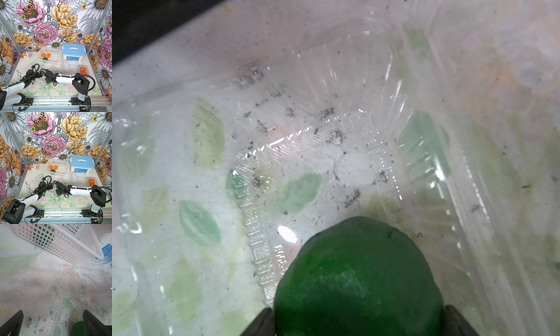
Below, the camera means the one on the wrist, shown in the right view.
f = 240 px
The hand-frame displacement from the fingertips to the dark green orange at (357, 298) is 0.0 cm to the left, 1.8 cm up and 0.7 cm back.
